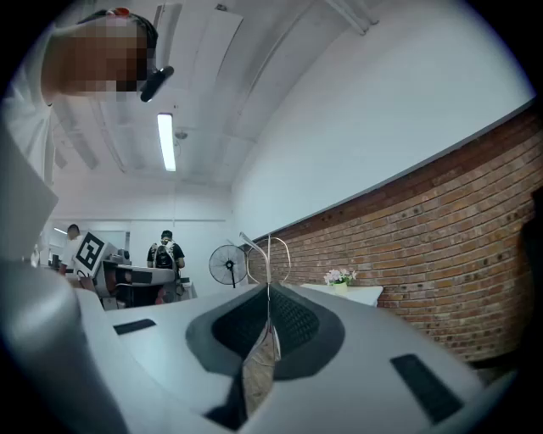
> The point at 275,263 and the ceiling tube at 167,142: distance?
2.43 m
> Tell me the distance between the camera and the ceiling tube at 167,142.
1.43 m
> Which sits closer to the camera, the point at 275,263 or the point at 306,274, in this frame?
the point at 306,274
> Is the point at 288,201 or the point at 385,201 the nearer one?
the point at 385,201
